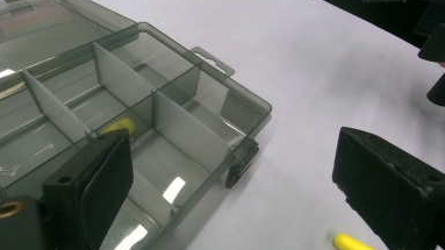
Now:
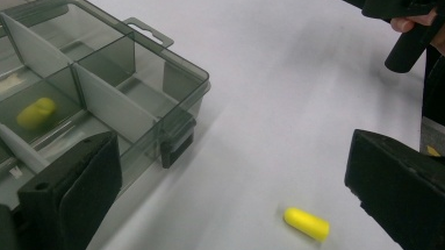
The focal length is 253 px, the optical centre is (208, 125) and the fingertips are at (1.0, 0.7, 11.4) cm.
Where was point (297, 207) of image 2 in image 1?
[347, 233]
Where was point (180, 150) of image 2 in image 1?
[243, 173]
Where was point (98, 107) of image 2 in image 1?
[168, 128]
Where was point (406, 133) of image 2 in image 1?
out of view
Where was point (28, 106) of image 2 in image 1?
[112, 124]
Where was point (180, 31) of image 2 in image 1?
[229, 56]
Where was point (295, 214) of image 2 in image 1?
[345, 240]
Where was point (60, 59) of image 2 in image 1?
[143, 86]
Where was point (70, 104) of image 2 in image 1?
[144, 124]
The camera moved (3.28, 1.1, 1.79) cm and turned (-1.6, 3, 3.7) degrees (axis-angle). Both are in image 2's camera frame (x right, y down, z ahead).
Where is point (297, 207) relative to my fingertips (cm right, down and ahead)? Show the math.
In image 1: (347, 233)
Lens distortion: small
Without the rotation = (347, 233) rotated by (1.6, -3, -3.7) degrees = (335, 214)
Parallax in x = 335 − 297 = 38 px
Pixels from centre = 335 − 208 = 127 px
Depth = (focal length × move right − pixels from centre × move ahead) / parallax = (253 × 3.28 − 127 × 1.79) / 38 = (829.84 − 227.33) / 38 = 602.51 / 38 = 15.9 cm
Right of the camera = (x − centre x) × depth / focal length = (297 − 208) × 15.9 / 253 = 5.6 cm
Down from the camera = (y − centre y) × depth / focal length = (207 − 125) × 15.9 / 253 = 5.2 cm
From the fingertips = (right, down, depth) − fingertips = (5.6, 5.2, 15.9) − (1.0, 0.7, 11.4) = (4.6, 4.5, 4.5) cm
Is that point where the fingertips would close? no
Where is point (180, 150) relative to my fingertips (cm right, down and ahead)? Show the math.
In image 1: (243, 173)
Lens distortion: small
Without the rotation = (243, 173) rotated by (1.6, -3, -3.7) degrees = (232, 164)
Parallax in x = 232 − 180 = 52 px
Pixels from centre = 232 − 208 = 24 px
Depth = (focal length × move right − pixels from centre × move ahead) / parallax = (253 × 3.28 − 24 × 1.79) / 52 = (829.84 − 42.96) / 52 = 786.88 / 52 = 15.1 cm
Right of the camera = (x − centre x) × depth / focal length = (180 − 208) × 15.1 / 253 = -1.7 cm
Down from the camera = (y − centre y) × depth / focal length = (150 − 125) × 15.1 / 253 = 1.5 cm
From the fingertips = (right, down, depth) − fingertips = (-1.7, 1.5, 15.1) − (1.0, 0.7, 11.4) = (-2.7, 0.8, 3.7) cm
Is that point where the fingertips would close? no
